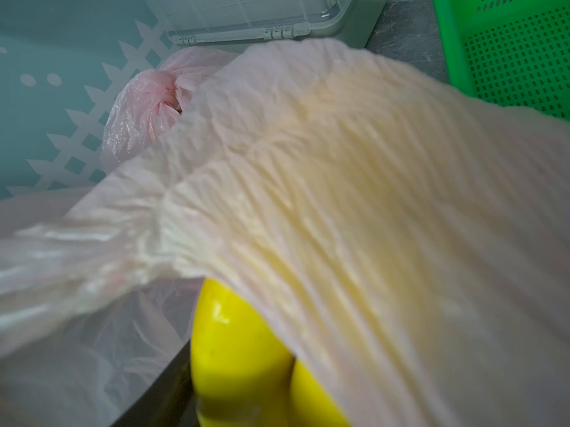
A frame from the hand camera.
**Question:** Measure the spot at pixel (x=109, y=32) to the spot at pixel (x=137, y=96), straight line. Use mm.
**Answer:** 393

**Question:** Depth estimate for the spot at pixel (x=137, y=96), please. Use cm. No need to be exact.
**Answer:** 29

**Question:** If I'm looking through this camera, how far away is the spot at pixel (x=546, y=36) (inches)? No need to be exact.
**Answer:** 11

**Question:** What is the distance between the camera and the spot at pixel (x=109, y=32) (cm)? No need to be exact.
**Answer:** 53

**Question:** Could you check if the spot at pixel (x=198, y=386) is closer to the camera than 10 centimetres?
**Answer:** yes

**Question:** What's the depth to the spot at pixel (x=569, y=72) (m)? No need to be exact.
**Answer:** 0.26

